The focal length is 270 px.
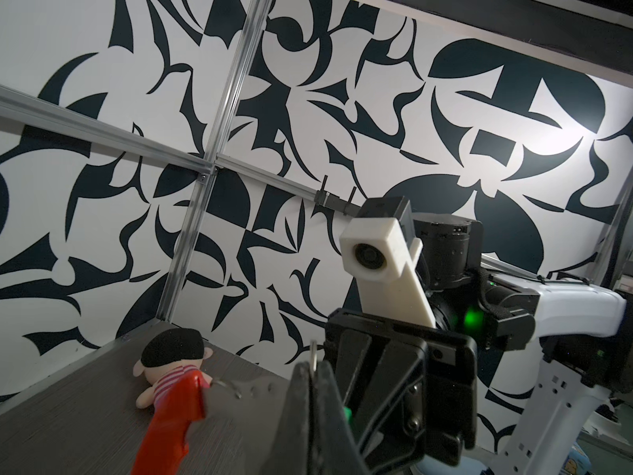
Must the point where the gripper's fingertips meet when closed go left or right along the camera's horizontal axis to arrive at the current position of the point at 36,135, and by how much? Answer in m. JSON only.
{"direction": "left", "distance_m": 0.369}

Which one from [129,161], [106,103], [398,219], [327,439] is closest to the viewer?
[327,439]

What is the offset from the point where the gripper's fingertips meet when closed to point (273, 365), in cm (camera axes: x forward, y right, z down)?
(67.9, -12.2, 29.6)

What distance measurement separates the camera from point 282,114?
715mm

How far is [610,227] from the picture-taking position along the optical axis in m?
0.670

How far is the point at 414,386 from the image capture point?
15.2cm

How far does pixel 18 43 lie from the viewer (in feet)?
0.938

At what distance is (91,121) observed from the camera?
367mm

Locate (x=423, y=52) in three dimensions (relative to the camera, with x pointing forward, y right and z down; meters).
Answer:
(0.672, 0.274, -0.445)

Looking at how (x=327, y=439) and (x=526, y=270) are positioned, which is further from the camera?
(x=526, y=270)

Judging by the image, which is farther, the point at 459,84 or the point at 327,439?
the point at 459,84

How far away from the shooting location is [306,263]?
2.434ft

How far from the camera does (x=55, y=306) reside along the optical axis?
0.453 metres

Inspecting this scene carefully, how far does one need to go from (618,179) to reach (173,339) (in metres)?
1.079

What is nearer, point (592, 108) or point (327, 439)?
point (327, 439)

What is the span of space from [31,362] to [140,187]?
0.331 m

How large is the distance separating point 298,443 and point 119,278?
66.9cm

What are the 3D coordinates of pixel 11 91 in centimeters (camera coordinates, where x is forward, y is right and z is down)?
(27.3, -33.2, -14.8)

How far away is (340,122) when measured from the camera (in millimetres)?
703

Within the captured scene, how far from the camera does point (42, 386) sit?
45.3 cm

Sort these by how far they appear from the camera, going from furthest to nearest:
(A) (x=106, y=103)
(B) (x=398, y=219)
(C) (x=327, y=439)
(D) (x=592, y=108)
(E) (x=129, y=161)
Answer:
(D) (x=592, y=108) → (E) (x=129, y=161) → (A) (x=106, y=103) → (B) (x=398, y=219) → (C) (x=327, y=439)

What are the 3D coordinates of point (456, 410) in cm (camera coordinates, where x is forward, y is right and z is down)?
(16.9, 8.5, 9.9)

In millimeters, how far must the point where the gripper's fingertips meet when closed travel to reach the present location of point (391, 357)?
78

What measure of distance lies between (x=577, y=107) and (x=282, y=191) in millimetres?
758

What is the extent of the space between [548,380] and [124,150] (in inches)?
29.24

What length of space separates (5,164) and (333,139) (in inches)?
23.87

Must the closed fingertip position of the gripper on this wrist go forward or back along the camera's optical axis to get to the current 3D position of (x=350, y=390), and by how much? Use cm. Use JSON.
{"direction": "forward", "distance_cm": 5.4}
